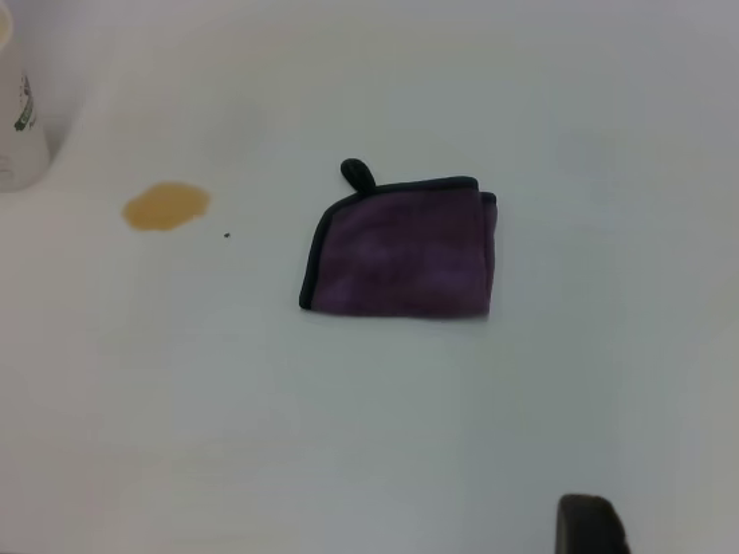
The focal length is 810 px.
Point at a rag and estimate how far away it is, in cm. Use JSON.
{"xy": [401, 250], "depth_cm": 57.5}
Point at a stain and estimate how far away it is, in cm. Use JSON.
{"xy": [165, 205], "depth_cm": 61.0}
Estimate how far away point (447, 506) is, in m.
0.49
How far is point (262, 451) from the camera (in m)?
0.51
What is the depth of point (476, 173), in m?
0.63
